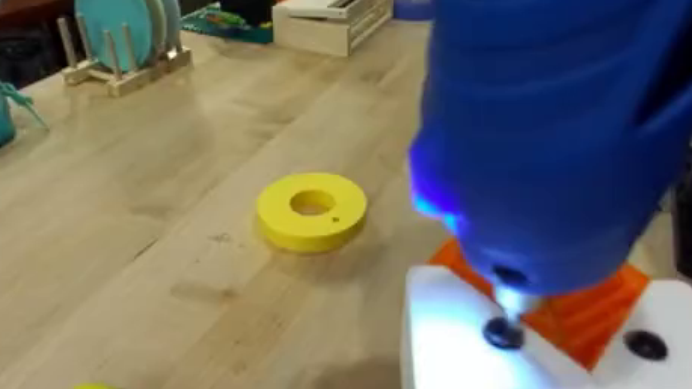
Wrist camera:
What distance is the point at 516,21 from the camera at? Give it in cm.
approximately 8.8 cm
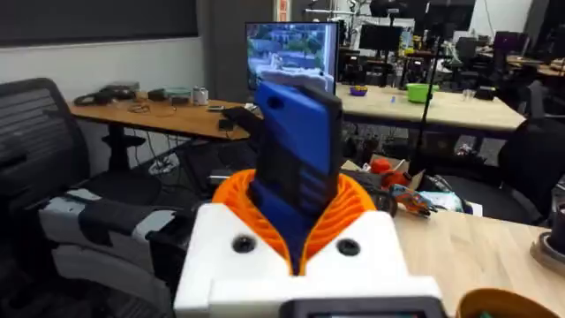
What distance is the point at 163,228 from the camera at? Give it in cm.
approximately 38.1 cm
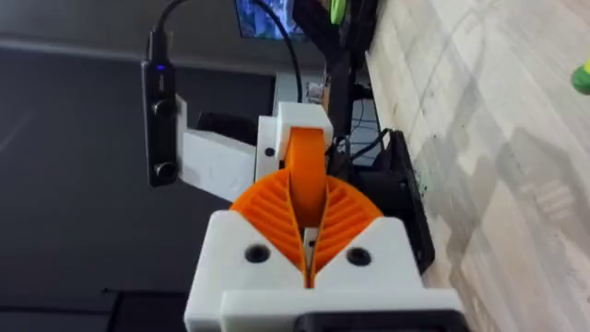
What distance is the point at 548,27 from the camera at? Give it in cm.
approximately 24.0 cm
